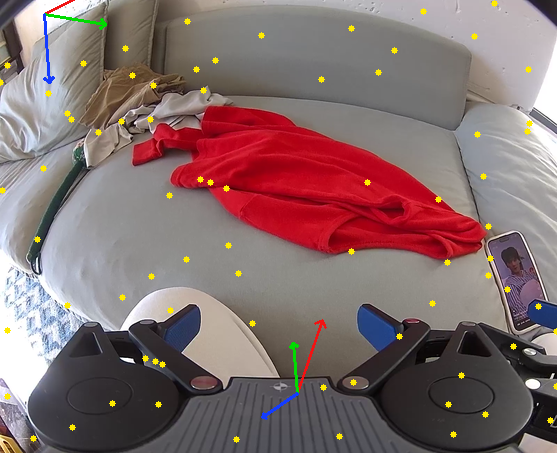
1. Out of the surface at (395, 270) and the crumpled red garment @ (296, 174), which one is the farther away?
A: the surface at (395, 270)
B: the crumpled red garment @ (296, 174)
B
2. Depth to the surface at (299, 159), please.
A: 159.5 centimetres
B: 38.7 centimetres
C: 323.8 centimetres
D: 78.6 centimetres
B
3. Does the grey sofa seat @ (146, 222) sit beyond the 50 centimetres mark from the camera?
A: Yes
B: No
B
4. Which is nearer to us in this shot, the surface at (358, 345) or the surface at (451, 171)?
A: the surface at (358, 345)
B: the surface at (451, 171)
A
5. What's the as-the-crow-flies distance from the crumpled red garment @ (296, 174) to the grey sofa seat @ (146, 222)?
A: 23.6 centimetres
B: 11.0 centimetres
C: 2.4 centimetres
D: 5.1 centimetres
A
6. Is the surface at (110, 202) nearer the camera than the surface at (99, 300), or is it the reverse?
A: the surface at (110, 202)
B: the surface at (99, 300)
B
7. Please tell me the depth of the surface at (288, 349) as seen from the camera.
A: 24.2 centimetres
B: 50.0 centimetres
A
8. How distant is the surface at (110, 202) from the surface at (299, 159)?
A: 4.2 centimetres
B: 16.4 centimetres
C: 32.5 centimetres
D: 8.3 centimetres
C
